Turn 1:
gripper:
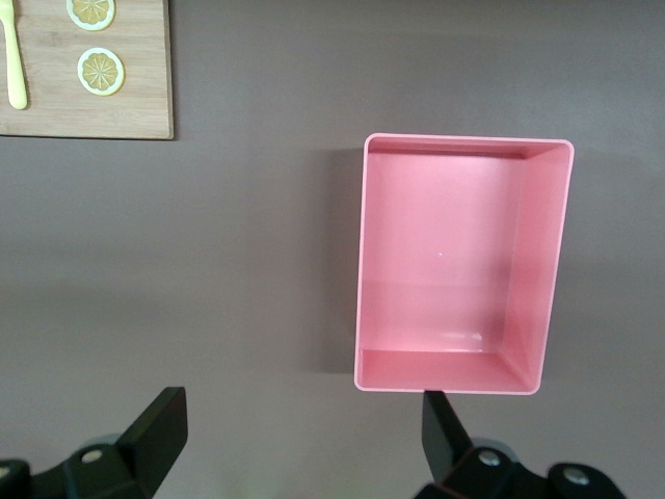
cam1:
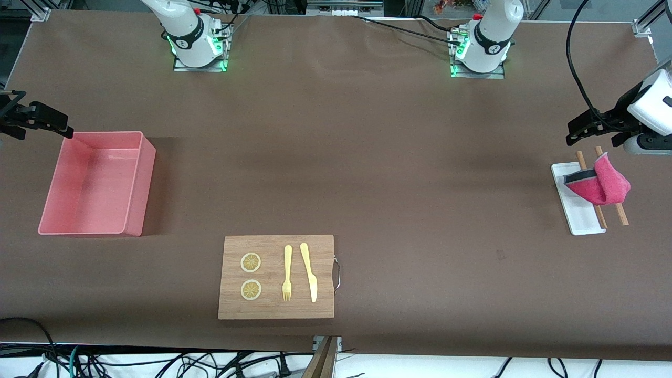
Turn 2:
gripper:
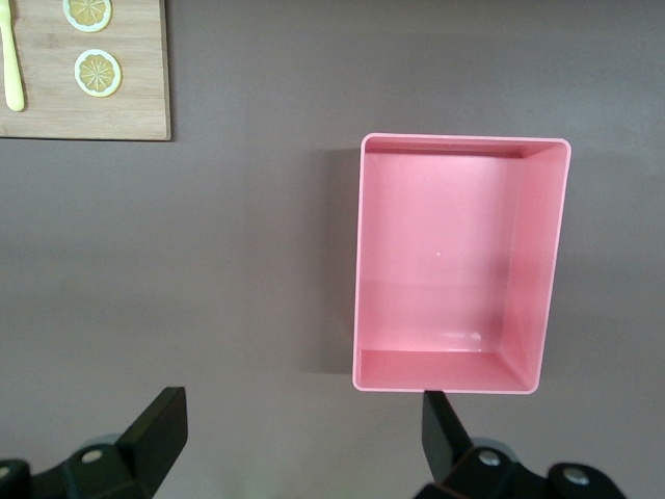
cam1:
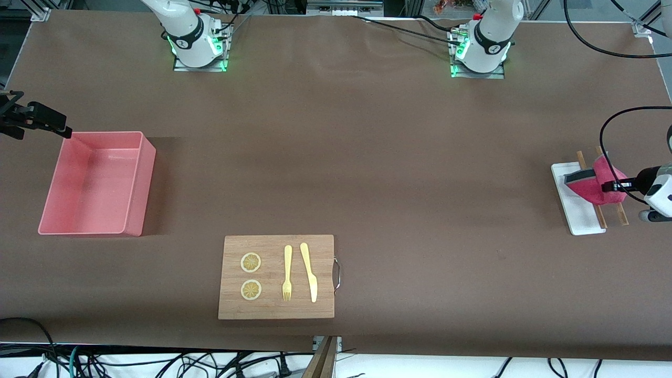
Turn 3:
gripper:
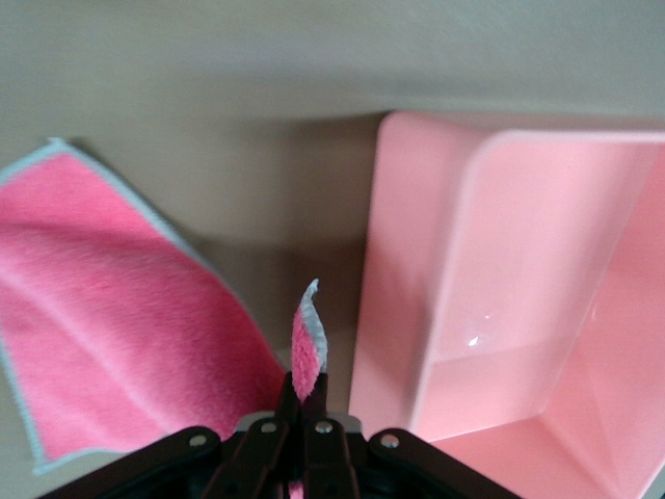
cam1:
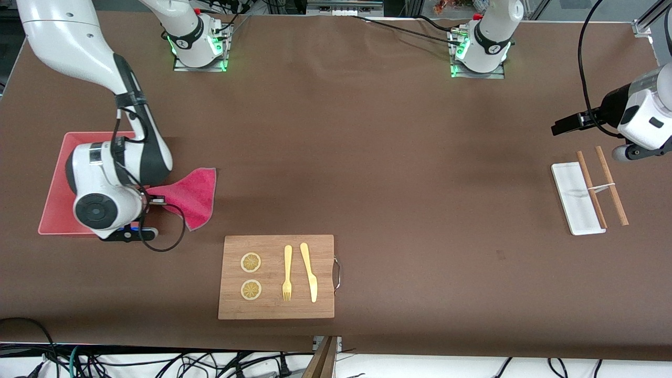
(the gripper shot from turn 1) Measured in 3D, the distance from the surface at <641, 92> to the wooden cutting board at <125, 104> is 693 millimetres.
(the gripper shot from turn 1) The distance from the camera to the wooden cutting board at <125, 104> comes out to 533 millimetres.
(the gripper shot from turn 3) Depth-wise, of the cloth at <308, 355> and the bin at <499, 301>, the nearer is the cloth.
